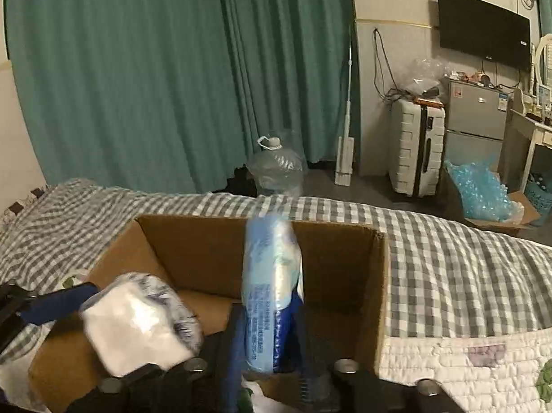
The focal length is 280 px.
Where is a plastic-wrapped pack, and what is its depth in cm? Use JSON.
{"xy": [485, 200], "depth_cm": 96.8}
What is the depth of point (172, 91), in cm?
120.1
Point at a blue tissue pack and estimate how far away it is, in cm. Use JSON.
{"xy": [273, 295], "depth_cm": 11.6}
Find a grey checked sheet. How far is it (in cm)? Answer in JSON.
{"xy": [457, 281], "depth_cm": 24.7}
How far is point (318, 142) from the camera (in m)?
1.901
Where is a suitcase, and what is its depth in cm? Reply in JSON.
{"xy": [415, 145], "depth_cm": 129.9}
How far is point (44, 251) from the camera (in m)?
0.357
